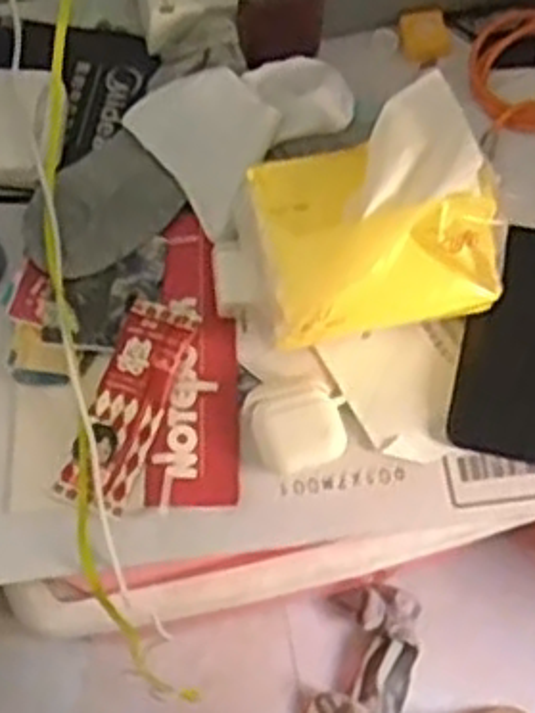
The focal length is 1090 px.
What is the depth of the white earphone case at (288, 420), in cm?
65.0
